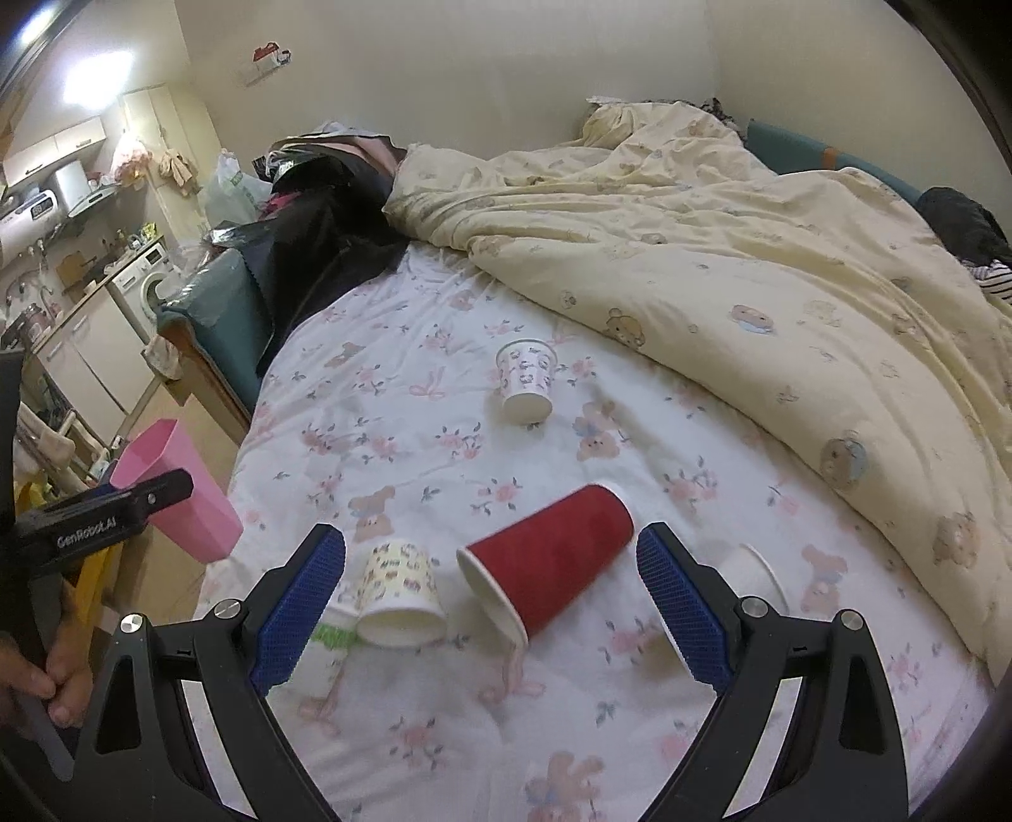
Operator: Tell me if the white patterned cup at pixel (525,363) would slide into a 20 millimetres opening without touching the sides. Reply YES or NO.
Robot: NO
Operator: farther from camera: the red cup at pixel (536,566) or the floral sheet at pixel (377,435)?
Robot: the floral sheet
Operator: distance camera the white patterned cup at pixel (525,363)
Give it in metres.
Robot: 0.405 metres
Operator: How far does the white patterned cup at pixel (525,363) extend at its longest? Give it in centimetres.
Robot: 9.1 centimetres
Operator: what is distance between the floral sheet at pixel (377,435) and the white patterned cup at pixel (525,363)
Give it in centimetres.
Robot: 19.0 centimetres
